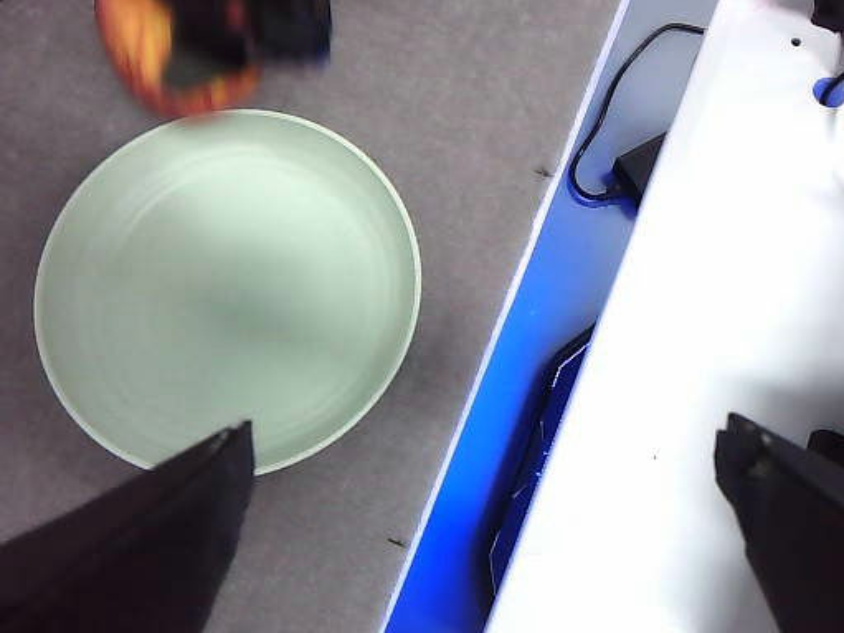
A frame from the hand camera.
the green plate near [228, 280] distance along gripper axis (mm):
280
the green plate left/right of gripper:
left
